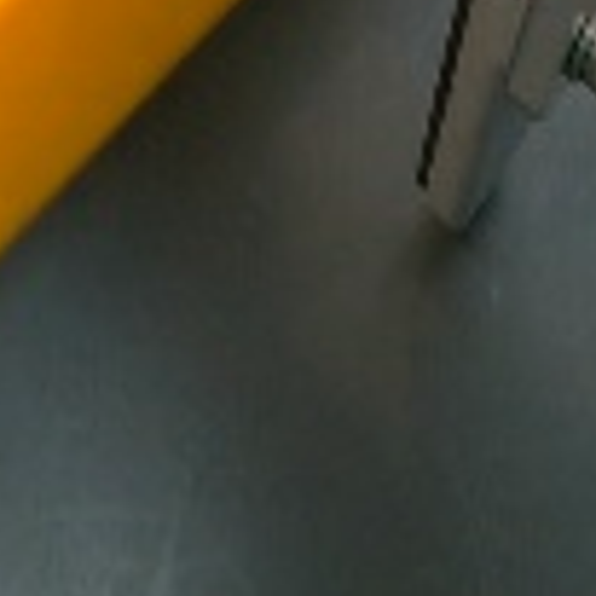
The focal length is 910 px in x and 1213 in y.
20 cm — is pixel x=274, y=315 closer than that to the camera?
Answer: Yes
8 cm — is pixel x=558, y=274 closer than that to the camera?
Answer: No
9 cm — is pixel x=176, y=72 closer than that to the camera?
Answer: No
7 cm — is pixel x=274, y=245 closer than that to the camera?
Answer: No
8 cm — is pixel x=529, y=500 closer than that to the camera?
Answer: No
